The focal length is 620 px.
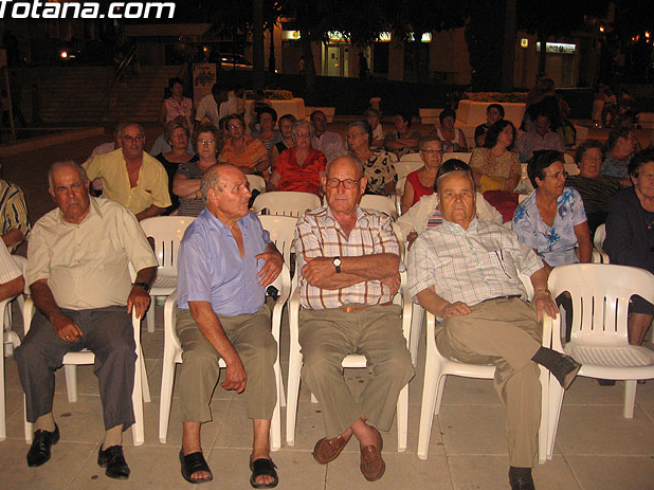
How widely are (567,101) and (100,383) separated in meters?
24.7

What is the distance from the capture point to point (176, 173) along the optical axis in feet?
16.9

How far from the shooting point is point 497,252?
3347 millimetres

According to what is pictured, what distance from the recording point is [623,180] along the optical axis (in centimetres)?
545

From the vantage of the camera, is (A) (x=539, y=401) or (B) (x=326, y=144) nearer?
(A) (x=539, y=401)

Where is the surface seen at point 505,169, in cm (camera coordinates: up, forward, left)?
(68, 561, -161)

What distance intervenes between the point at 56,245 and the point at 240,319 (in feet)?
3.56

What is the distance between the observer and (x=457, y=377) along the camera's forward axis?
12.9ft

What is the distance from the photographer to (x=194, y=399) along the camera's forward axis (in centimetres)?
299

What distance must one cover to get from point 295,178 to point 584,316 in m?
3.04

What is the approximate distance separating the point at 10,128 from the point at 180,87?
25.3ft

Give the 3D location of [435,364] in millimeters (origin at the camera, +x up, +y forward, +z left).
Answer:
(-605, 3134, -549)

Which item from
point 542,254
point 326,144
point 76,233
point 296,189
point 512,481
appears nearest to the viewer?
point 512,481

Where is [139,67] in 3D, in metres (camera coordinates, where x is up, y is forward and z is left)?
(6.82, 23.73, 7.20)

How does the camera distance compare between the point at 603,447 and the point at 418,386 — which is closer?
the point at 603,447

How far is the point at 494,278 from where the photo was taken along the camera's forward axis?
3304 millimetres

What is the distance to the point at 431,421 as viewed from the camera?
3.09m

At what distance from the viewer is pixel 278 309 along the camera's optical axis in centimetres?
324

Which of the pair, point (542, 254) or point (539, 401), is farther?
point (542, 254)

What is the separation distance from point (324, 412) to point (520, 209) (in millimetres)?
2020

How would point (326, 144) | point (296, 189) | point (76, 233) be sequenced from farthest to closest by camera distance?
point (326, 144) > point (296, 189) > point (76, 233)

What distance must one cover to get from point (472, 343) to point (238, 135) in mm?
4019

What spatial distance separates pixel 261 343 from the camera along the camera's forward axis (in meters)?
3.11
